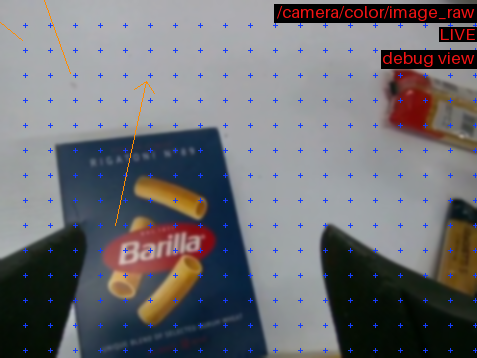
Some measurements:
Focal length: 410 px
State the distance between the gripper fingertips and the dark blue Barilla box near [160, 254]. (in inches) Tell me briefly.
The distance separating the dark blue Barilla box near [160, 254] from the fingertips is 6.7 inches.
